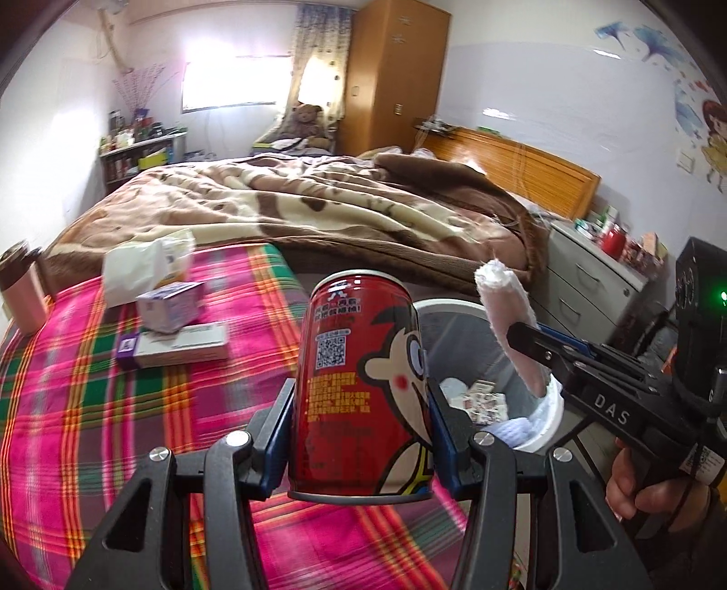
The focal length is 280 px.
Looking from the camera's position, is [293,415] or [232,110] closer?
[293,415]

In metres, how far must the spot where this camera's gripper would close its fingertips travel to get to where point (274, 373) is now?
0.150

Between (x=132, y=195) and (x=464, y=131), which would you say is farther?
(x=464, y=131)

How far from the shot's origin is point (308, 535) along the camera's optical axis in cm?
14.6

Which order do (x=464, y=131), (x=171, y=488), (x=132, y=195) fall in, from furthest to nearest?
(x=464, y=131) > (x=132, y=195) > (x=171, y=488)

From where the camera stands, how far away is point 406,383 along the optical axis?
86 mm

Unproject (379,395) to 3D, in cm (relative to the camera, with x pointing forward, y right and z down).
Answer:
(8.1, 0.6, 2.4)

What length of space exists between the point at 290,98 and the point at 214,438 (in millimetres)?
2610

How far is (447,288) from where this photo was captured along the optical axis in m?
0.646

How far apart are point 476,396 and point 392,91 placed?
2.110m

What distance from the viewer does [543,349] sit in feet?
0.459

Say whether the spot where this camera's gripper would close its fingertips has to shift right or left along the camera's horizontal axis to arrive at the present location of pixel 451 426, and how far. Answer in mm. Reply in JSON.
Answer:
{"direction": "right", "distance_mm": 30}

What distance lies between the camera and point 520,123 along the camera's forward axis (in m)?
1.133

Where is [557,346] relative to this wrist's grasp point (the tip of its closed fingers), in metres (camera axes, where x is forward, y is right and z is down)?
(0.004, 0.116, -0.016)

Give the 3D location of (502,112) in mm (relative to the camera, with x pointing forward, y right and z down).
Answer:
(1222, 876, -1236)

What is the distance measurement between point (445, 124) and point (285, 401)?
2.046 metres

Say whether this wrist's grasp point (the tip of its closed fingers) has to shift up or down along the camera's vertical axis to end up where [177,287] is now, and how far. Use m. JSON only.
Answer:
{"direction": "up", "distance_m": 0.063}

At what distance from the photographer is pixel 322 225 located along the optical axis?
0.679 metres

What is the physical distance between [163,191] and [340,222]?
2.581 feet

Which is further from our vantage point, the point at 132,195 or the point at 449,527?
the point at 132,195

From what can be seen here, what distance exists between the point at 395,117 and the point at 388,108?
92 millimetres

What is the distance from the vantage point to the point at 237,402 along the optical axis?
22.4 centimetres

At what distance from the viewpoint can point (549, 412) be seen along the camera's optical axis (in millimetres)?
257

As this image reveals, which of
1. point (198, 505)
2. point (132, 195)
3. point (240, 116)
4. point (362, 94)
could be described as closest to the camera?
point (198, 505)

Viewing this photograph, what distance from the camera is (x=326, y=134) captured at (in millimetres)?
2180

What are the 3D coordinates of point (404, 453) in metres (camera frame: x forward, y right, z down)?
(0.074, 0.013, 0.040)

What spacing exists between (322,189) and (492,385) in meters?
0.707
